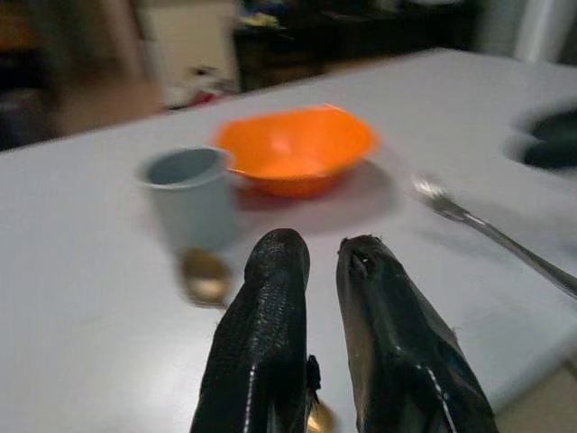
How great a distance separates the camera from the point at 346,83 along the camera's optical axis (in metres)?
0.821

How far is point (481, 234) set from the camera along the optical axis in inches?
13.35

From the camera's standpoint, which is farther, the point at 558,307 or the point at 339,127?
the point at 339,127

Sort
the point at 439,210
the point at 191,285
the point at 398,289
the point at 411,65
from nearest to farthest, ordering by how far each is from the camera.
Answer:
the point at 398,289 → the point at 191,285 → the point at 439,210 → the point at 411,65

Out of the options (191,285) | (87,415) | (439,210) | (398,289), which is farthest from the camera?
(439,210)

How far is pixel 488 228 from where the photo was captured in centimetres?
34.5

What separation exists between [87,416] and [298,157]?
336 mm

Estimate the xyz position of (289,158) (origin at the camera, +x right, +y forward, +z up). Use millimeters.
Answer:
(-1, 463, 76)

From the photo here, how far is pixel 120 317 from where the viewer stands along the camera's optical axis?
294 millimetres

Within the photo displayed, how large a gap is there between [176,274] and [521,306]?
0.280 meters

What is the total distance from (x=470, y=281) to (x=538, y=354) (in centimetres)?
6.9

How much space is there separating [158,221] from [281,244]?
26.8 centimetres

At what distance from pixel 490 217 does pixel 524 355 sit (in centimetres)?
15.5

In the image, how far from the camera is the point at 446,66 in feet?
2.829

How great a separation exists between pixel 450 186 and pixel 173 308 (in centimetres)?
31.6

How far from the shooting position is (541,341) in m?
0.248

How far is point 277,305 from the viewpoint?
64 mm

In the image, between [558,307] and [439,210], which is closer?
[558,307]

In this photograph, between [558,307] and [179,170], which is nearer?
[558,307]

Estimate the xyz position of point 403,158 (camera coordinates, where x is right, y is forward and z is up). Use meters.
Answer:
(0.145, 0.472, 0.078)

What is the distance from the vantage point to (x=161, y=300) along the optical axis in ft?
0.999

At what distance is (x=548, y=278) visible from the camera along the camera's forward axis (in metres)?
0.289

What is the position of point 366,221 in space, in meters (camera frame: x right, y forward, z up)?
(0.076, 0.372, -0.003)
